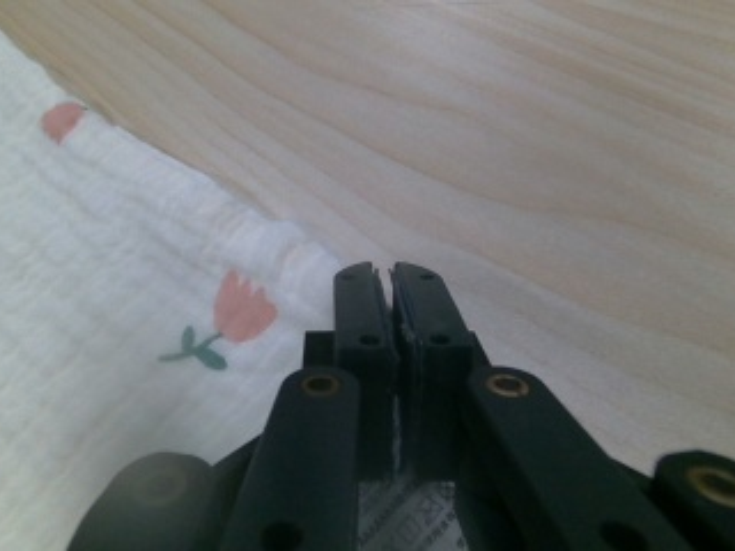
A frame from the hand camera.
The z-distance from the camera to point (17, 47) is 18.1cm.
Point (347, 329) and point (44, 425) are 8.7cm apart.
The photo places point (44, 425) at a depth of 11.5cm.
